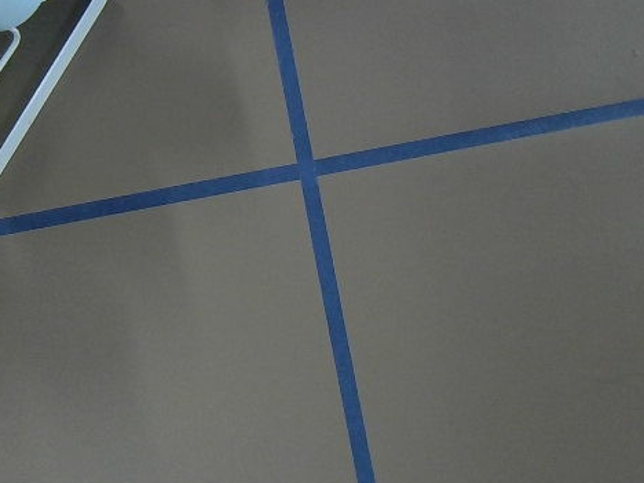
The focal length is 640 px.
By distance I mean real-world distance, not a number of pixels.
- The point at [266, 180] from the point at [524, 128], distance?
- Approx. 15.7 centimeters.
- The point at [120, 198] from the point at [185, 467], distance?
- Approx. 16.1 centimeters.
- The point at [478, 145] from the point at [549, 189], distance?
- Approx. 4.9 centimeters.
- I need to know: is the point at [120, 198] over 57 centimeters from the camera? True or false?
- False.
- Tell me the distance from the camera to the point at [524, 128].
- Approx. 38.6 centimeters.
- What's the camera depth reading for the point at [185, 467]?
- Approx. 37.0 centimeters.
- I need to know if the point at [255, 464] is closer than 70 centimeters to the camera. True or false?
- True.
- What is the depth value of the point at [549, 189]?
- Approx. 38.5 centimeters.
